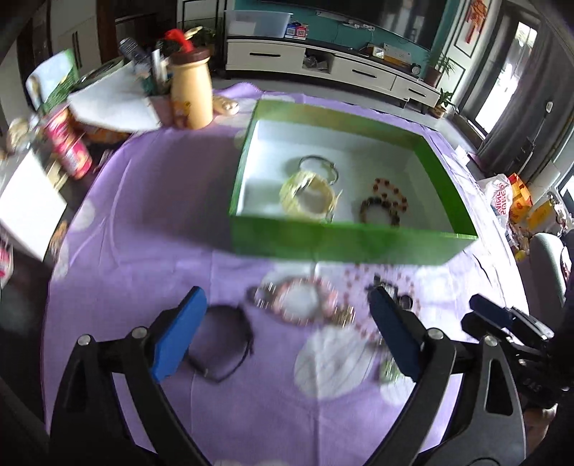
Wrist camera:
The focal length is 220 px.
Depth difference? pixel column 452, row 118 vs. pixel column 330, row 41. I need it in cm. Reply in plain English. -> Relative to pixel column 330, row 41, pixel column 452, row 118 is further back by 53.8 centimetres.
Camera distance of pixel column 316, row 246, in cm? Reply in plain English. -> The camera's distance to pixel column 316, row 246 comes out to 19.6 centimetres.
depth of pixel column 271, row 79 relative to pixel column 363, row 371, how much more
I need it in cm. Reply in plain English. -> Along the optical axis, pixel column 271, row 79 is offset behind pixel column 363, row 371 by 136.0 centimetres.
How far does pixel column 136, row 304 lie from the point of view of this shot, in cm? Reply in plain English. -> The estimated depth of pixel column 136, row 304 from the camera is 16.9 centimetres.
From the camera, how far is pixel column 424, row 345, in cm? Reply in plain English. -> The estimated depth of pixel column 424, row 345 from the camera is 6.2 centimetres.
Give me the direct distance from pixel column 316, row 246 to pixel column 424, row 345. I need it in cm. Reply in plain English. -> The actual distance between pixel column 316, row 246 and pixel column 424, row 345 is close to 13.9 centimetres.
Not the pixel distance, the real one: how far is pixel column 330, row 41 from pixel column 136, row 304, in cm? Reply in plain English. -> Going straight from pixel column 330, row 41 to pixel column 136, row 304 covers 222.1 centimetres.
